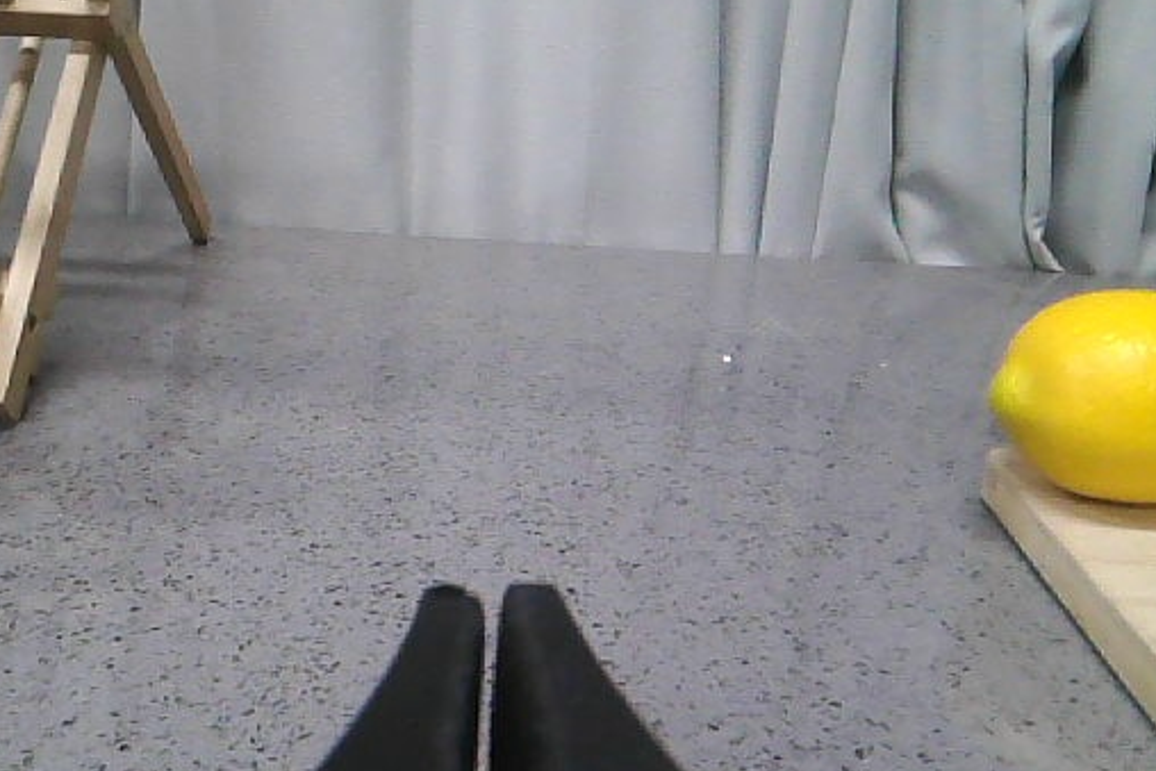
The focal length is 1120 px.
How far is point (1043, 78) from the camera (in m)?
0.64
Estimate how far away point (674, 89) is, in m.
0.68
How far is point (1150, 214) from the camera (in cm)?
69.3
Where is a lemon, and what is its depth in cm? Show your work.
Pixel: (1107, 385)
Edge pixels: (1104, 292), (1104, 499)
Apparent size = 499 - 292 = 207 px
Real size ≈ 6.3 cm
Distance from the camera = focal length * real size / apparent size = 1120 * 6.3 / 207 = 34.1 cm
